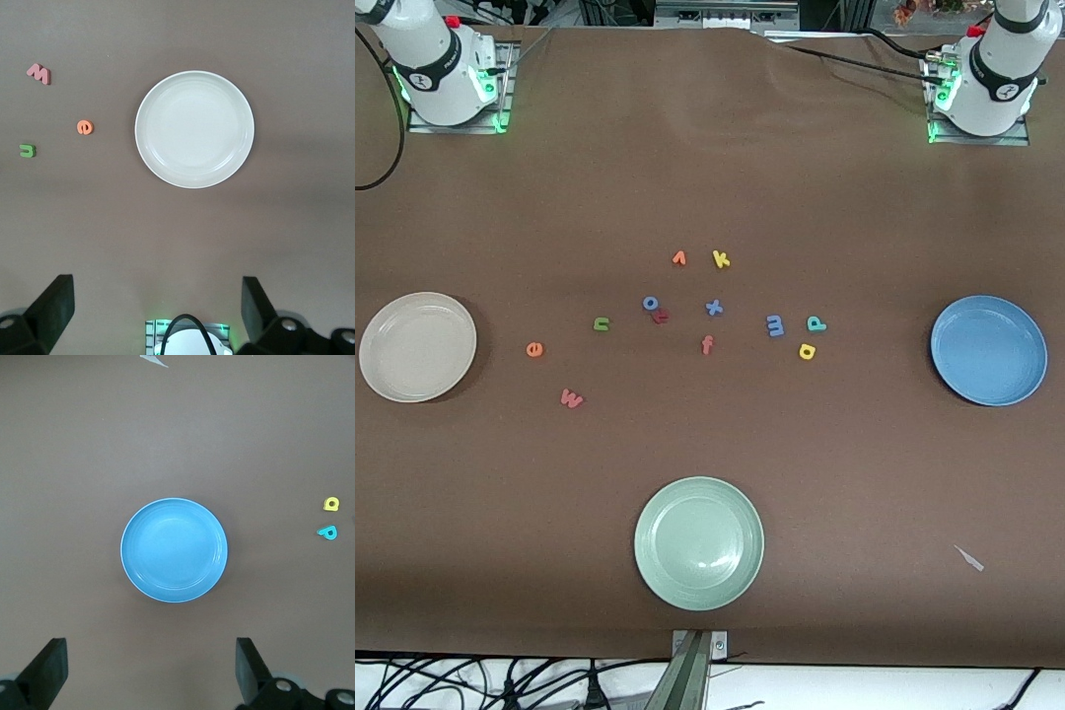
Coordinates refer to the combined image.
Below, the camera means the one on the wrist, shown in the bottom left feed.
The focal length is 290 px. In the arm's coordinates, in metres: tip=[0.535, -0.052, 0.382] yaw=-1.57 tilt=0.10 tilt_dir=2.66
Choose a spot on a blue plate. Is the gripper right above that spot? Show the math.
Blue plate: pixel (174, 550)
Spot straight below the gripper: (174, 531)
Gap right in the picture ≈ 0.000 m
Gap up in the picture ≈ -0.035 m
Picture right, in the arm's axes = (cos(yaw), sin(yaw)) = (cos(-1.57), sin(-1.57)) = (0.001, -1.000)
Picture up, in the arm's axes = (-sin(yaw), cos(yaw)) = (1.000, 0.001)
Move = gap right × picture right + gap up × picture up = 0.000 × (0.001, -1.000) + (-0.035) × (1.000, 0.001) = (-0.035, 0.000) m
New position = tip + move = (0.535, -0.052) + (-0.035, 0.000) = (0.500, -0.052) m
Length of the move = √((-0.035)² + 0.000²) = 0.035 m
Lined up (within 0.02 m)? 0.035 ≥ 0.02, so no
